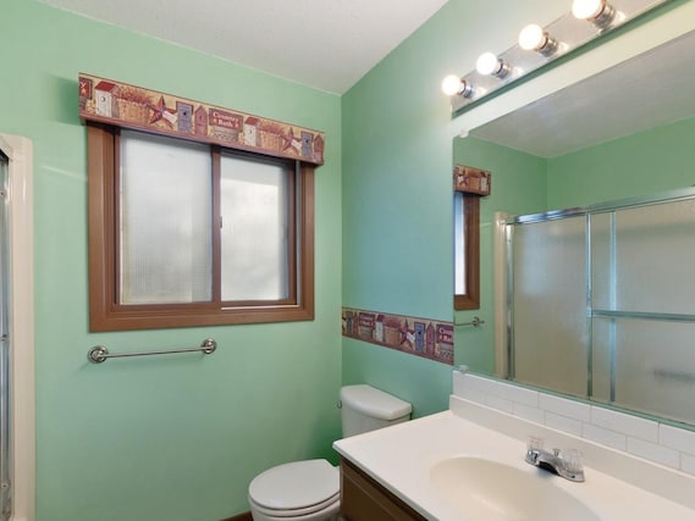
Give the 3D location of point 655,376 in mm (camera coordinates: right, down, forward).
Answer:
(750, 282, 827)

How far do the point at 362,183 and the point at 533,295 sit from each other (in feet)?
3.54

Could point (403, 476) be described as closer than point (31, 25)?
Yes

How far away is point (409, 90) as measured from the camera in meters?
1.57

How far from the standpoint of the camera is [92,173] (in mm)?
1521

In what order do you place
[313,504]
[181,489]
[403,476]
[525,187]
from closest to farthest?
[403,476] < [525,187] < [313,504] < [181,489]

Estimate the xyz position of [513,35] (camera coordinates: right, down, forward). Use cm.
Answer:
(55, -74, 114)

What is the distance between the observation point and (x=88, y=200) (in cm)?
152

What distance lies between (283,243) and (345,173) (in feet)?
1.76

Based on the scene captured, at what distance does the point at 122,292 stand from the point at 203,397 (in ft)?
2.01

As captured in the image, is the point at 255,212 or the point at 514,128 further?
the point at 255,212

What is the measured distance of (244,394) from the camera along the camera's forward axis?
1813 mm

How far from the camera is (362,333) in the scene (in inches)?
74.6

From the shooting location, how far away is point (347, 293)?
204 cm

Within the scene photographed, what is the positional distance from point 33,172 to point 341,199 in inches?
53.6

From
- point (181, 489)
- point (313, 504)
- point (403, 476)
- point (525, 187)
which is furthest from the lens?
point (181, 489)

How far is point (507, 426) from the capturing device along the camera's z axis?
112 cm

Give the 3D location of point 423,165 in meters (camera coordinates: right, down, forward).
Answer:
(0.33, -0.41, 1.49)

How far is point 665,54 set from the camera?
2.67 feet

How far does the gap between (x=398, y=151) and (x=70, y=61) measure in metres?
1.42

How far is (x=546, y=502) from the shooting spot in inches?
33.6

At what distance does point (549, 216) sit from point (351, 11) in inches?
44.4

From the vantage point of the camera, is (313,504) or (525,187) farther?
(313,504)
